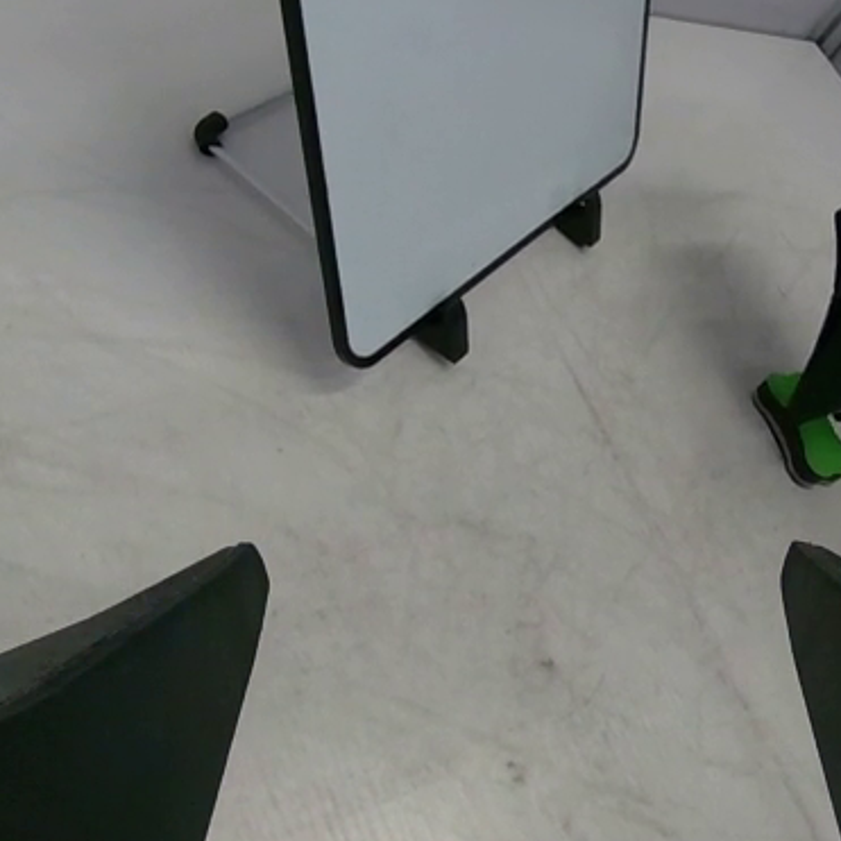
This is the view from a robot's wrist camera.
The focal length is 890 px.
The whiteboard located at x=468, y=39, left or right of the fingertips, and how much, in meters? About 0.027 meters left.
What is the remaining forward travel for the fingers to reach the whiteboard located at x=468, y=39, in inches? 11.8 inches from the fingertips.
